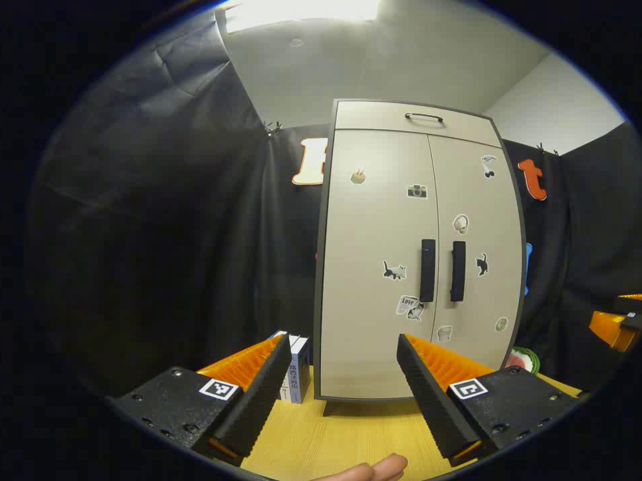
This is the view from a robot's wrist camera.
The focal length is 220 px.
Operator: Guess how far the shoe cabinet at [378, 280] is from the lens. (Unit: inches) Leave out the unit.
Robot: 16.5
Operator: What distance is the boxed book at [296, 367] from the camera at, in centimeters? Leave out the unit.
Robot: 49.2
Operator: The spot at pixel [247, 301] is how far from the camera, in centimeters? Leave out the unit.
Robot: 83.4
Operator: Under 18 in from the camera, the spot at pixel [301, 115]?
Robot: Nope
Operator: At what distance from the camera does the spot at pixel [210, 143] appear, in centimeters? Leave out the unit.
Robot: 57.0
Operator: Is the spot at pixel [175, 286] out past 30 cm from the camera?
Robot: Yep
